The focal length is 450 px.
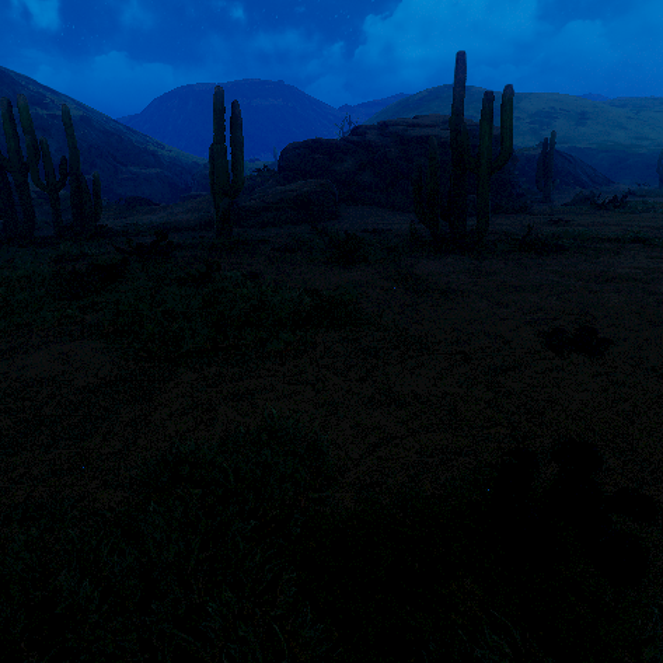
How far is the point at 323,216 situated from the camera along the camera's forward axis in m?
16.8

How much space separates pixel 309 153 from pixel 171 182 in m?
28.9

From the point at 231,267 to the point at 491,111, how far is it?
587 centimetres

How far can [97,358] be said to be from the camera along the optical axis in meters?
3.91

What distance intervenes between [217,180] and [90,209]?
5.44m

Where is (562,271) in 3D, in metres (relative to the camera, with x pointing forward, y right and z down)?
(6.97, 3.45, -0.92)

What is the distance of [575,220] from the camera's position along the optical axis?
44.9ft

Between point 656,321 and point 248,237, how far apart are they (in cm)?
925

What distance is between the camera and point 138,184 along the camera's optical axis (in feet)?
137

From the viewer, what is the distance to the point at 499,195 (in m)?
20.4

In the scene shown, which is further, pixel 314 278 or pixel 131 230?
pixel 131 230

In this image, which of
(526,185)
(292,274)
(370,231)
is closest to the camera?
(292,274)

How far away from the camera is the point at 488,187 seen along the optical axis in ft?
30.0

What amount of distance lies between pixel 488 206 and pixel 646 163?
58.3m

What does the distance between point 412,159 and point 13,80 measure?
51.6m

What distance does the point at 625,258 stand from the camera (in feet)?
25.9

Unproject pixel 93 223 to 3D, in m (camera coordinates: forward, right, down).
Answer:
(12.91, -7.22, -3.27)

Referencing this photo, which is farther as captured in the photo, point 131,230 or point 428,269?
point 131,230

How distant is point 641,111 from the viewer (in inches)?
3118

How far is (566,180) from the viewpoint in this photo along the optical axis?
3292 cm

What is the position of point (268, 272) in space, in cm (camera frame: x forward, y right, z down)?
(771, -112, -104)

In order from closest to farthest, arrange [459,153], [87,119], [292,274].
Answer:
[292,274], [459,153], [87,119]

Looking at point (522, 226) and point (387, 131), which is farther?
point (387, 131)
